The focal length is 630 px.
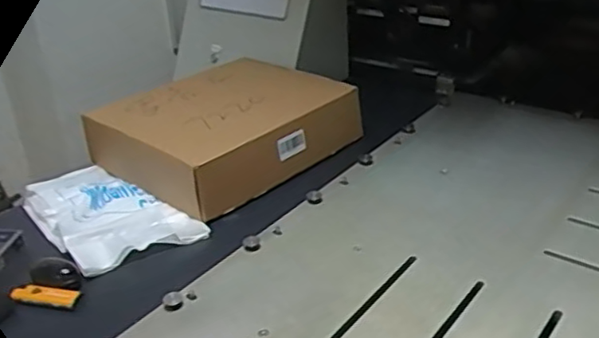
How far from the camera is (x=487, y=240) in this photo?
27.79 inches

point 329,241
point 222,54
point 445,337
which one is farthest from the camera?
point 222,54

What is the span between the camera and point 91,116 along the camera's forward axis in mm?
877

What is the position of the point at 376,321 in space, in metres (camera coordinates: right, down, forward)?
(0.075, 0.150, 0.617)

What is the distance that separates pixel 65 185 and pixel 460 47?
2.487ft

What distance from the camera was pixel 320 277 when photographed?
0.68m

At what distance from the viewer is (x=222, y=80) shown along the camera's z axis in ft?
3.29

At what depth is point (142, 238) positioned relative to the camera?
762mm

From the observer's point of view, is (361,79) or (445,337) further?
(361,79)

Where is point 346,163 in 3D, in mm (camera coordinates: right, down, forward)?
(68, -8, 911)

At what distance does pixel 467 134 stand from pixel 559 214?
0.838 feet

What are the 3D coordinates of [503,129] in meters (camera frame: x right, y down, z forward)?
(0.321, -0.062, 0.988)

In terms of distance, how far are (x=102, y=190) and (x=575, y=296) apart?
1.979ft

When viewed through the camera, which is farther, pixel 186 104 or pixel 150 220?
pixel 186 104

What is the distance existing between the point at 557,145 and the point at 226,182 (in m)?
0.49

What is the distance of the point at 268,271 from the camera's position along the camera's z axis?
690mm

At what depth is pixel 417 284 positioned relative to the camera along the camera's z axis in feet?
2.17

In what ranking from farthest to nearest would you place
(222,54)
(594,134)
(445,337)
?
(222,54) > (594,134) > (445,337)

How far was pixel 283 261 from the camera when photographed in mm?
705

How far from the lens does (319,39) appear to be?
3.758ft

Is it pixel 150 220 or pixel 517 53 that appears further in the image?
pixel 517 53

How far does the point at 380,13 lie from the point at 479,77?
0.24 metres

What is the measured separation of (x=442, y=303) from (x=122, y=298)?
0.35 metres
